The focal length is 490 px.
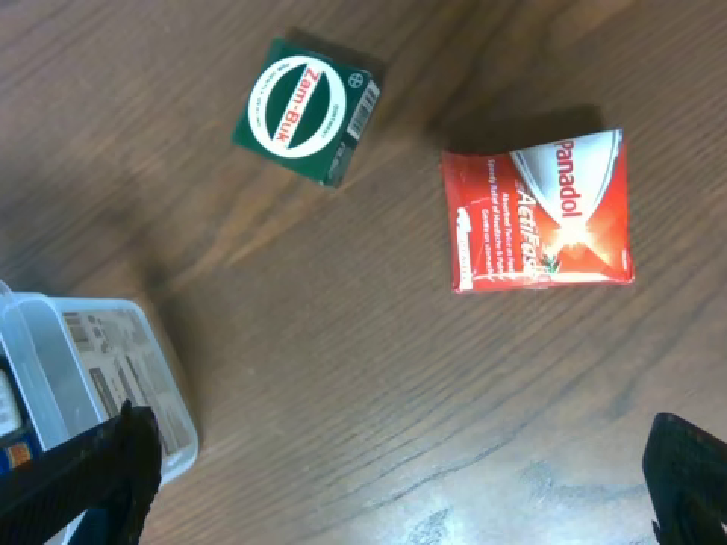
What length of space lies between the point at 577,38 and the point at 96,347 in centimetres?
30.2

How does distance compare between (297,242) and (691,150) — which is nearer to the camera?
(691,150)

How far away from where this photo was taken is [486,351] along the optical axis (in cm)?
25.8

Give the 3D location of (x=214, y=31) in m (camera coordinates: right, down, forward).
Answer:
(-0.092, -0.151, 0.312)

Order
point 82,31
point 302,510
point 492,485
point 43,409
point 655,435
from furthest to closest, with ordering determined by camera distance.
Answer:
1. point 82,31
2. point 302,510
3. point 492,485
4. point 43,409
5. point 655,435

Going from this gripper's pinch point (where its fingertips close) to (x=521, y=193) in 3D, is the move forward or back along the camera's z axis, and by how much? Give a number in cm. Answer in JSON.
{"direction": "forward", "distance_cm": 12.6}

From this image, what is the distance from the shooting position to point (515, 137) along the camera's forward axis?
0.842 feet

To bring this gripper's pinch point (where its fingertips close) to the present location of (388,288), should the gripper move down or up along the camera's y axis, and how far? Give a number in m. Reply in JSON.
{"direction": "up", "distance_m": 0.026}

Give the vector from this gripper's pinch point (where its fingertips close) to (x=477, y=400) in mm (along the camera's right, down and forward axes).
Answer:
(54, 34, 163)

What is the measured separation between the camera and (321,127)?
0.261 meters

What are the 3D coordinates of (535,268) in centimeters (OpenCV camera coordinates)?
(7.9, -0.2, 22.1)

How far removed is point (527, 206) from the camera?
0.220 metres

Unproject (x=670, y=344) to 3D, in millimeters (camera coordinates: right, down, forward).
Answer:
(152, 36, 232)

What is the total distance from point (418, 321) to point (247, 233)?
0.379ft

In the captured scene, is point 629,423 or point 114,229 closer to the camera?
point 629,423

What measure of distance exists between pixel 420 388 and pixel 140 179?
21.9 cm

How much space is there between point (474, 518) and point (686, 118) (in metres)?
0.233

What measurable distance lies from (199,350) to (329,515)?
0.406ft

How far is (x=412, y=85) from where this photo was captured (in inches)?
10.78

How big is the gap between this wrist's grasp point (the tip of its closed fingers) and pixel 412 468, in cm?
18.8

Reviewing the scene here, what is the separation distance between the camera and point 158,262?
0.317m

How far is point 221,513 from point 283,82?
0.826ft

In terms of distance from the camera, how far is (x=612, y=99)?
0.798 feet

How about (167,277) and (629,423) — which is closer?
(629,423)

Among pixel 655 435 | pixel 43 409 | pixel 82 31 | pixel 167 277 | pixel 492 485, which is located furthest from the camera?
pixel 82 31

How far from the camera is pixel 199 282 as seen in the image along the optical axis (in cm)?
30.8

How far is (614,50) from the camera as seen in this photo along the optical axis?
24.4 cm
